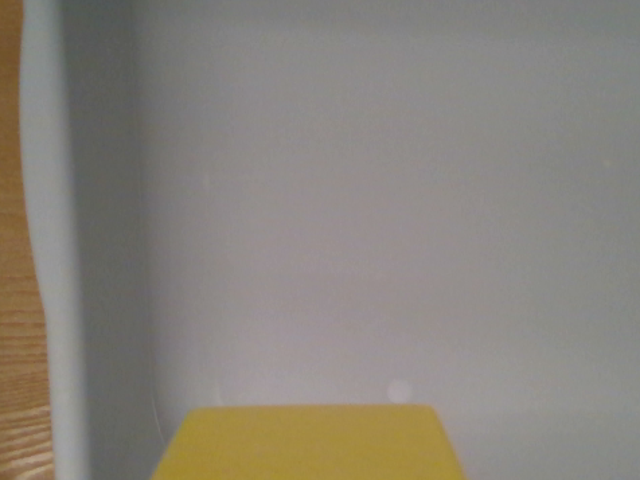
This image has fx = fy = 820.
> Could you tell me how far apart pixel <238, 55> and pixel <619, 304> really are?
approximately 26.6cm
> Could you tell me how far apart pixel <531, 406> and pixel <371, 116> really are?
approximately 19.8cm
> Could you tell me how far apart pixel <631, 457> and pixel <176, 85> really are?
approximately 34.8cm
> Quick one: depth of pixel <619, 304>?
approximately 48.7cm
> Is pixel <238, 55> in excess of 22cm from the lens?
yes
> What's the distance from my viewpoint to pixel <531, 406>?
approximately 49.4cm
